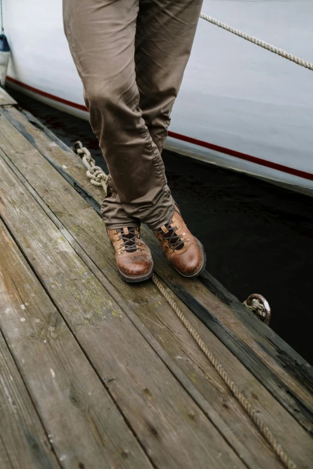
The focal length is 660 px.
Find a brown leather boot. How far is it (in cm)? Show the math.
Location: (181, 247)
Edges: (168, 223), (198, 275)
Apparent size = sqrt((198 - 168)^2 + (275 - 223)^2) = 60 px
Actual size ≈ 18.3 cm
Depth = focal length * actual size / apparent size = 660 * 18.3 / 60 = 201.3 cm
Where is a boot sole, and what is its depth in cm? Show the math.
Location: (202, 263)
Edges: (190, 278), (203, 247)
Apparent size = sqrt((203 - 190)^2 + (278 - 247)^2) = 34 px
Actual size ≈ 10.0 cm
Depth = focal length * actual size / apparent size = 660 * 10.0 / 34 = 194.1 cm
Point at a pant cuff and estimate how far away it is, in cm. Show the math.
Location: (122, 226)
Edges: (105, 226), (140, 224)
Apparent size = sqrt((140 - 105)^2 + (226 - 224)^2) = 35 px
Actual size ≈ 10.5 cm
Depth = focal length * actual size / apparent size = 660 * 10.5 / 35 = 198.0 cm
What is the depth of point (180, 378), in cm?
167.1
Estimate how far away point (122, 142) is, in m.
1.815
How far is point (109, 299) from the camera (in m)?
1.900
